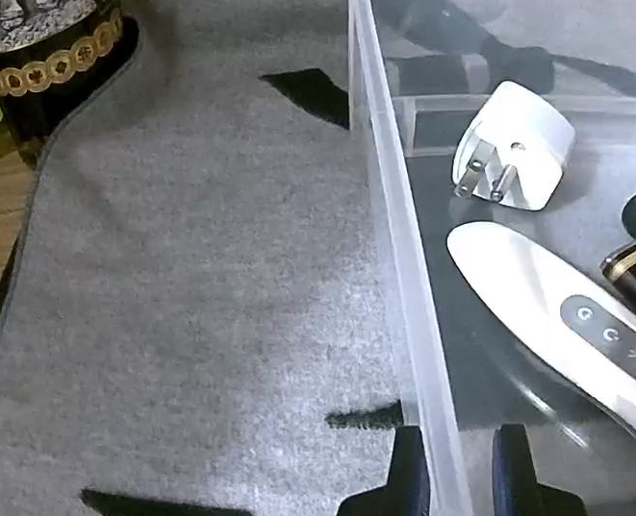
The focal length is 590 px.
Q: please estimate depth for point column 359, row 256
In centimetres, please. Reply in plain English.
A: Measured from the camera, point column 359, row 256 is 20.6 centimetres away.
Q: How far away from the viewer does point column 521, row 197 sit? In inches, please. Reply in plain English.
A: The z-distance from the camera to point column 521, row 197 is 8.1 inches.
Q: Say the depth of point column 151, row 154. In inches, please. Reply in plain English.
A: Point column 151, row 154 appears at a camera distance of 9.7 inches.
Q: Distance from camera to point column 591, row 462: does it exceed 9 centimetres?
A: Yes.
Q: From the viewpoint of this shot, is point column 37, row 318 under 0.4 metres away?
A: Yes.
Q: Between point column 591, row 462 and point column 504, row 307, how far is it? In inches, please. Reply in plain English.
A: The segment joining point column 504, row 307 and point column 591, row 462 has a length of 2.1 inches.
